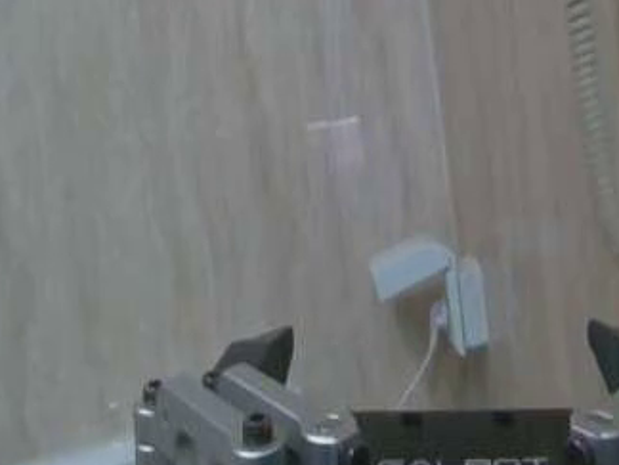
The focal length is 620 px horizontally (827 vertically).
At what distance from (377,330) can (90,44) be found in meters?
0.513

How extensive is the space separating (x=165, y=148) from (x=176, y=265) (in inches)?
4.98

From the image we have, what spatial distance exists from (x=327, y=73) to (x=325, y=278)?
0.227 m

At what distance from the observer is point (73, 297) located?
0.944 meters

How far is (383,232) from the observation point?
0.920m

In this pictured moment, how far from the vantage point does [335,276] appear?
0.928m

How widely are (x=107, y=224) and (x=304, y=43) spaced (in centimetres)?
33.9

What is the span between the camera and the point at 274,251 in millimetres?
930

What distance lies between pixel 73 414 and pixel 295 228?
1.180 ft

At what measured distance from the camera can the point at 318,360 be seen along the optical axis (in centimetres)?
93.5

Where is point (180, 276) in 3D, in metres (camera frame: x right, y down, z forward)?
(-0.178, 0.044, 0.940)

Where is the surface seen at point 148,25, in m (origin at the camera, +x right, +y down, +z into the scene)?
(-0.227, -0.225, 0.922)

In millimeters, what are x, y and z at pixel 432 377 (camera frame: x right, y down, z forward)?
(185, 160, 915)

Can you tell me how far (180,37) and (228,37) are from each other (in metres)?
0.067

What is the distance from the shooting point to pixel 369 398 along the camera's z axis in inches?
36.94

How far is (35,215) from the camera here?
0.941 metres

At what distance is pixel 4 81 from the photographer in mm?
934

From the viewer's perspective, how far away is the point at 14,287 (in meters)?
0.946
